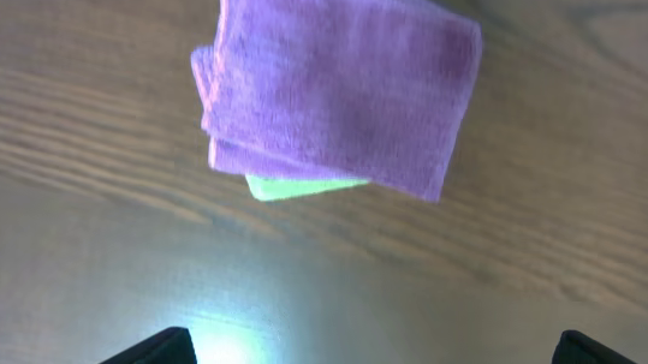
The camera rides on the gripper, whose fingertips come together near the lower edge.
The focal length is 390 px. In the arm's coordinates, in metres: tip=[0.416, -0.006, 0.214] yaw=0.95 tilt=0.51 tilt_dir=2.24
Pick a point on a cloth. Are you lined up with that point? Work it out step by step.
Cloth: at (340, 85)
Spot straight below the gripper: (325, 260)
Gap right in the image ≈ 0.005 m
Gap up in the image ≈ 0.120 m
Image right, in the arm's axes = (cos(yaw), sin(yaw)) = (cos(0.95), sin(0.95)) = (0.582, 0.813)
Image up, in the arm's axes = (-sin(yaw), cos(yaw)) = (-0.813, 0.582)
Move = gap right * image right + gap up * image up = 0.005 * (0.582, 0.813) + 0.120 * (-0.813, 0.582) = (-0.095, 0.074) m
New position = tip + move = (0.416, -0.006) + (-0.095, 0.074) = (0.321, 0.068) m
Distance to move = sqrt((-0.095)^2 + 0.074^2) = 0.120 m
Lined up (within 0.02 m)? 0.120 >= 0.02, so no
